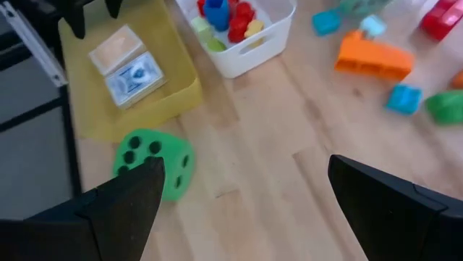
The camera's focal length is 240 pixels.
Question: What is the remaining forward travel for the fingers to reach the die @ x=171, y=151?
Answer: roughly 16.4 cm

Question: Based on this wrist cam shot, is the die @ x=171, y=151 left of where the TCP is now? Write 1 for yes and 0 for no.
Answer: 1

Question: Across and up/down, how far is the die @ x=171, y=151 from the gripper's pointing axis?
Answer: 8.3 cm to the left, 7.1 cm down

